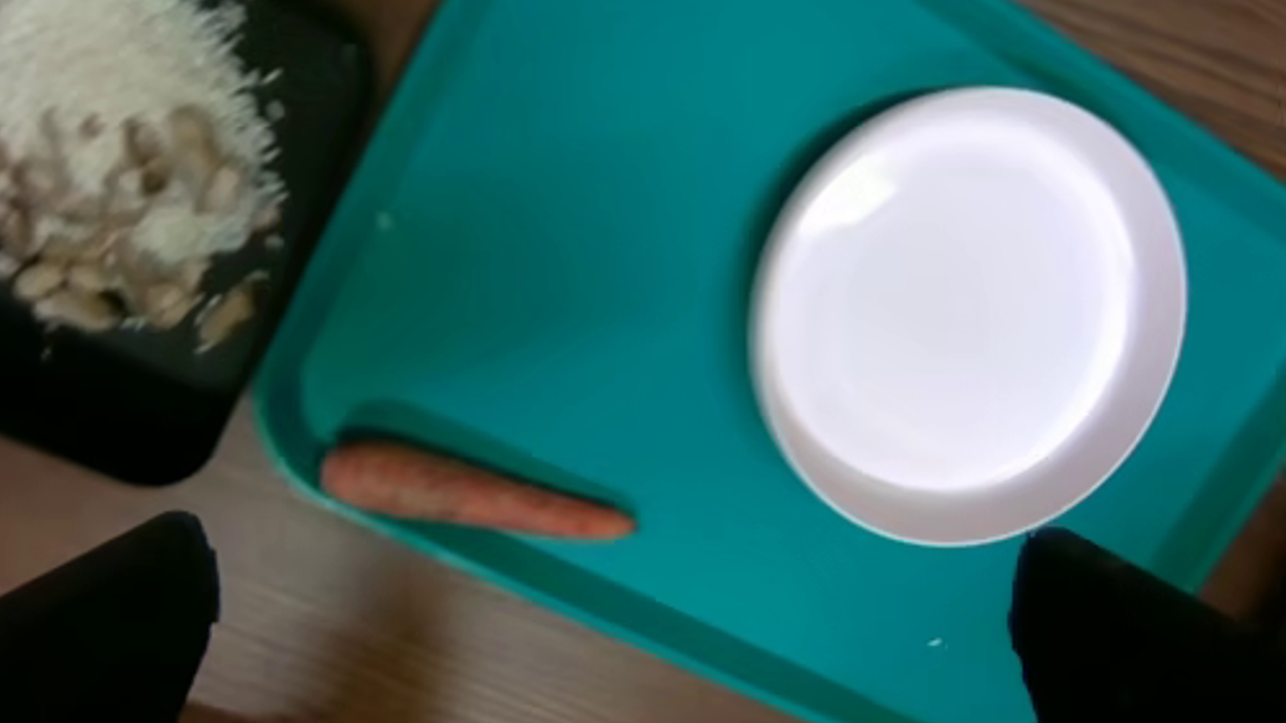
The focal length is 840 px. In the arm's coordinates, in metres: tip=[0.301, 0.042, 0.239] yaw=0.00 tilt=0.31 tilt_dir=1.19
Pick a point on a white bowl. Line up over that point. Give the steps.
White bowl: pixel (972, 295)
Where the gripper would land: (543, 244)
Error right in the image ≈ 0.179 m
Error up in the image ≈ -0.022 m
Image right, in the arm's axes = (cos(yaw), sin(yaw)) = (cos(0.00), sin(0.00)) = (1.000, 0.000)
Image up, in the arm's axes = (-sin(yaw), cos(yaw)) = (0.000, 1.000)
Move = error right × image right + error up × image up = 0.179 × (1.000, 0.000) + (-0.022) × (0.000, 1.000) = (0.179, -0.022) m
Goal = tip + move = (0.301, 0.042) + (0.179, -0.022) = (0.480, 0.020) m
Distance to move = √(0.179² + (-0.022)²) = 0.180 m
Lined up before moving (within 0.02 m)? 0.180 ≥ 0.02, so no
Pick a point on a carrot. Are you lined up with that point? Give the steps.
Carrot: pixel (393, 478)
Where the gripper would land: (543, 244)
Error right in the image ≈ -0.057 m
Error up in the image ≈ -0.084 m
Image right, in the arm's axes = (cos(yaw), sin(yaw)) = (cos(0.00), sin(0.00)) = (1.000, 0.000)
Image up, in the arm's axes = (-sin(yaw), cos(yaw)) = (0.000, 1.000)
Move = error right × image right + error up × image up = -0.057 × (1.000, 0.000) + (-0.084) × (0.000, 1.000) = (-0.057, -0.084) m
Goal = tip + move = (0.301, 0.042) + (-0.057, -0.084) = (0.244, -0.042) m
Distance to move = √((-0.057)² + (-0.084)²) = 0.102 m
Lined up (within 0.02 m)? 0.102 ≥ 0.02, so no
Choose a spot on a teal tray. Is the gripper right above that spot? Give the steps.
Teal tray: pixel (693, 6)
Where the gripper would land: (543, 244)
Error right in the image ≈ 0.058 m
Error up in the image ≈ 0.092 m
Image right, in the arm's axes = (cos(yaw), sin(yaw)) = (cos(0.00), sin(0.00)) = (1.000, 0.000)
Image up, in the arm's axes = (-sin(yaw), cos(yaw)) = (0.000, 1.000)
Move = error right × image right + error up × image up = 0.058 × (1.000, 0.000) + 0.092 × (0.000, 1.000) = (0.058, 0.092) m
Goal = tip + move = (0.301, 0.042) + (0.058, 0.092) = (0.359, 0.134) m
Distance to move = √(0.058² + 0.092²) = 0.109 m
Lined up (within 0.02 m)? 0.109 ≥ 0.02, so no
